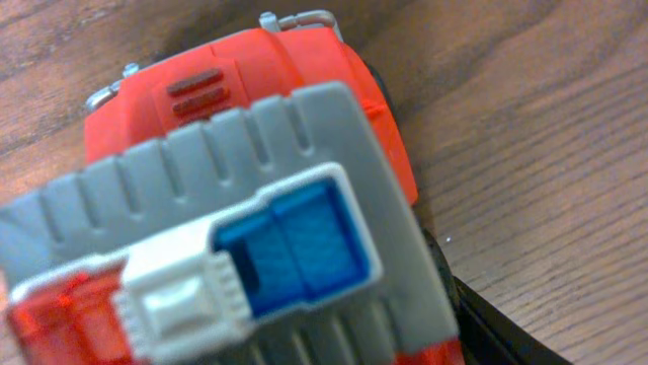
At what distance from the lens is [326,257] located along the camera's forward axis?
2.09 inches

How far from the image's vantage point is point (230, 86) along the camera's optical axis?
6.4 cm

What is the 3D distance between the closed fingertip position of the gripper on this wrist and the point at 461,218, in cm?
5.0

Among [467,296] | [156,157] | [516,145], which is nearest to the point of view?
[156,157]

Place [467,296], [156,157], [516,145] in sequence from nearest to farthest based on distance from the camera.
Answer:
1. [156,157]
2. [467,296]
3. [516,145]

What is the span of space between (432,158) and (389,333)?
5.8 centimetres

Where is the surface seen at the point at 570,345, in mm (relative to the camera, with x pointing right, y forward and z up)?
(84, 109, -55)

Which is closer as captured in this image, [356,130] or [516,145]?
[356,130]

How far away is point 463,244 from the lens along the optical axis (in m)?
0.102

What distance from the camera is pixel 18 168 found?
0.094 meters

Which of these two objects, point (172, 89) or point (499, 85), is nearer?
point (172, 89)

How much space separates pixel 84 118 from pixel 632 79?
15.9 centimetres

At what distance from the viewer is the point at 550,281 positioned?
0.106m

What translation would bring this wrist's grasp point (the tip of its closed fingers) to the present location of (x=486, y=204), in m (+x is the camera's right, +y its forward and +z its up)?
(0.051, 0.006, 0.028)

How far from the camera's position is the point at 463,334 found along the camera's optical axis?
6.8cm

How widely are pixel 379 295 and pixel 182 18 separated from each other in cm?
8.6

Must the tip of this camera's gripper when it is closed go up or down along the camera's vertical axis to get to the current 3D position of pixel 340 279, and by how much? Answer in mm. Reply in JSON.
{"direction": "up", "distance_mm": 19}

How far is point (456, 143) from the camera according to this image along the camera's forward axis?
0.097 m

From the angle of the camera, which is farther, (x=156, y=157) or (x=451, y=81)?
(x=451, y=81)

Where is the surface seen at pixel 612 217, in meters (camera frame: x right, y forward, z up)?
(0.092, 0.103, -0.011)

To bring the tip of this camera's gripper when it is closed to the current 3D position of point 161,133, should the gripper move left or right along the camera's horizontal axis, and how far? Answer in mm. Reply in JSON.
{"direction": "left", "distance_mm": 31}

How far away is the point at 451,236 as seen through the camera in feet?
0.334

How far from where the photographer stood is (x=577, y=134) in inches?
3.86

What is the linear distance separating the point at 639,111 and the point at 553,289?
0.060 m

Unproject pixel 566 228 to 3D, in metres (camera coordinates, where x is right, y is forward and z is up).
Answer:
(0.078, 0.103, -0.015)

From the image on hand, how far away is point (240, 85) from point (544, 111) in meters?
0.088

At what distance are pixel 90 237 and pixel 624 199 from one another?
0.463 ft
